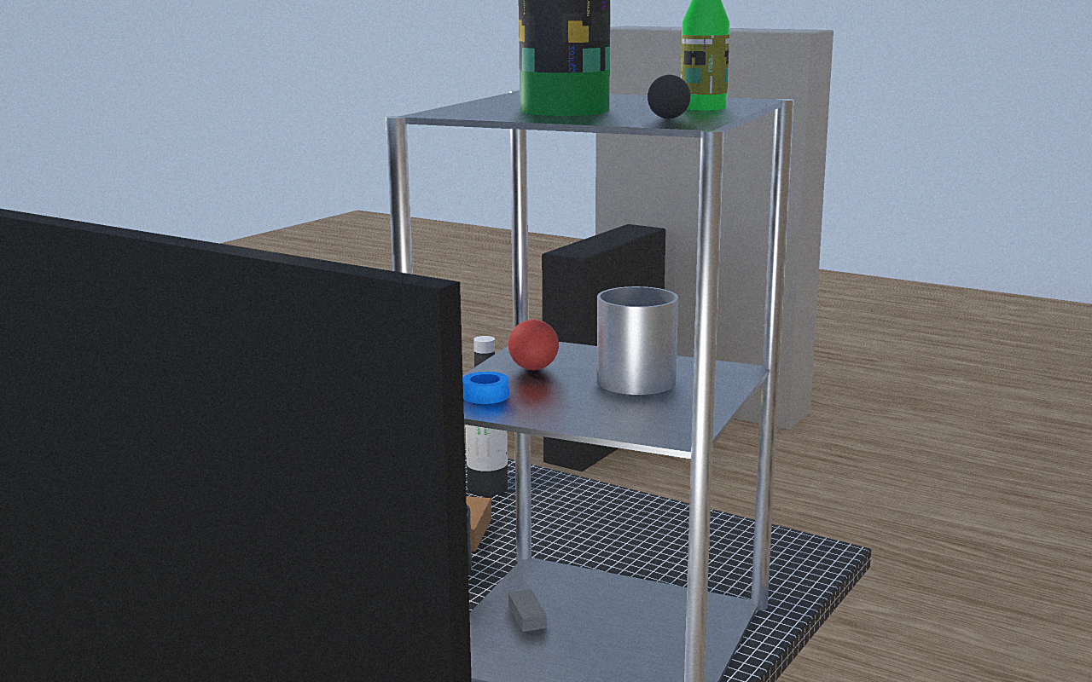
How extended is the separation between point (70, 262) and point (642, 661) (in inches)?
29.63

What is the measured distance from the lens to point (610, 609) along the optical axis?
1432 millimetres

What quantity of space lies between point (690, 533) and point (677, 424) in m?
0.114

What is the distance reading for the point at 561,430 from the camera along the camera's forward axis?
1.176 meters

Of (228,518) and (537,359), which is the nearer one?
(228,518)

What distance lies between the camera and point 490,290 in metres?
5.708

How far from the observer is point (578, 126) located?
1075mm

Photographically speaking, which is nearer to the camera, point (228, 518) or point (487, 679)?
point (228, 518)

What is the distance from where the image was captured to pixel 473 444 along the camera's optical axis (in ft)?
5.710

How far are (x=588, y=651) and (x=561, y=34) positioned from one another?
67.0cm

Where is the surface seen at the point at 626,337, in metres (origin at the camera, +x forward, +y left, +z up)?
(1.257, -0.084, 0.004)

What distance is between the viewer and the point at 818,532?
3221 millimetres

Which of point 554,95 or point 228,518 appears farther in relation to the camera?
point 554,95

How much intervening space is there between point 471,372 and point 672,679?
0.397 meters

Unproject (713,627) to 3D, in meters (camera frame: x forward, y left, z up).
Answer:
(1.391, -0.193, -0.330)

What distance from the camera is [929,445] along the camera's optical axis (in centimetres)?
380.5

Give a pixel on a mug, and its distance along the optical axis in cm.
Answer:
(636, 340), 125.5 cm

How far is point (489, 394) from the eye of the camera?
49.05 inches
